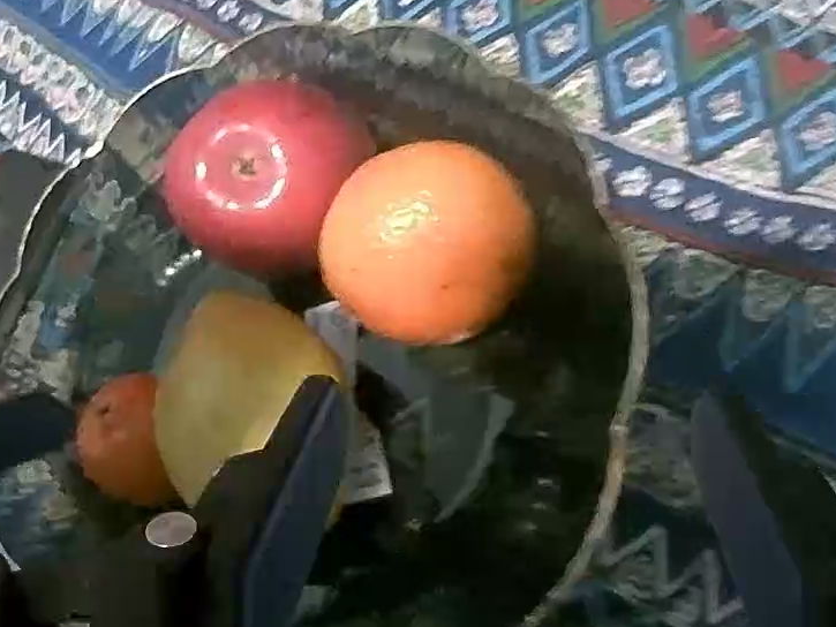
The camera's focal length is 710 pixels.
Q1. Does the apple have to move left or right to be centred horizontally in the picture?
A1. right

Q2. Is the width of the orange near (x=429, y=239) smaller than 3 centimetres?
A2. no

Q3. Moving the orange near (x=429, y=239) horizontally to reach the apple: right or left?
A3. left

